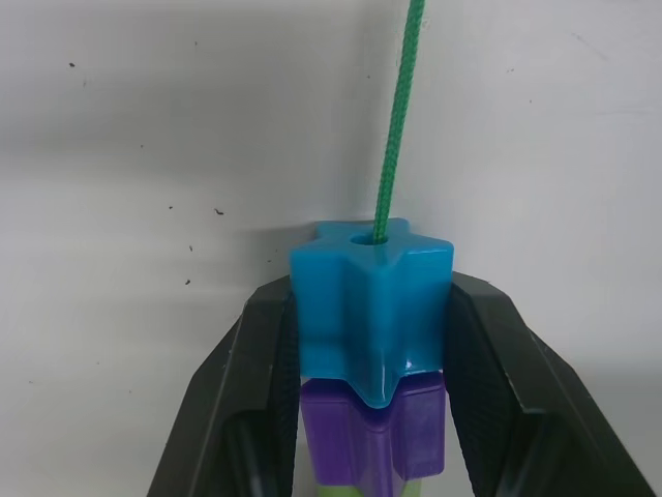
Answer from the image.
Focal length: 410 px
Give me the depth of the purple block at pixel (x=374, y=434). Round it.
approximately 9cm
how far is the purple block at pixel (x=374, y=434) from the blue star-shaped block at pixel (x=370, y=302) in real life
Round it.
approximately 3cm
Estimate how far from the lens the blue star-shaped block at pixel (x=370, y=302) is. Round it.
approximately 8cm
Along the viewing direction, how far away is pixel (x=112, y=191)? Round it.
approximately 10cm
Report the depth value at pixel (x=91, y=70). Round it.
approximately 9cm
quick check: pixel (x=512, y=432) or pixel (x=564, y=40) closer to cam?
pixel (x=512, y=432)
Which one is closer up, pixel (x=578, y=119) or pixel (x=513, y=355)?
pixel (x=513, y=355)
Compute the norm of the vector from pixel (x=512, y=432) to pixel (x=91, y=70). Round it.
approximately 11cm
